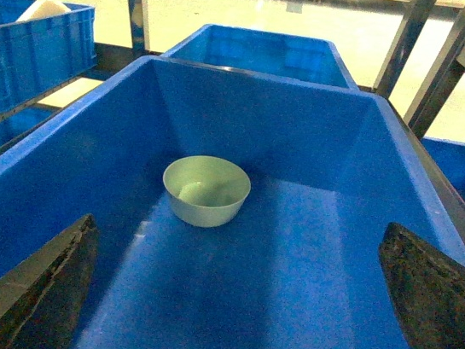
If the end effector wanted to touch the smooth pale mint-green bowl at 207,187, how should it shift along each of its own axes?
left 20 mm, down 245 mm, forward 353 mm
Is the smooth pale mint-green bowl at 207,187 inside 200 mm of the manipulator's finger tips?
no
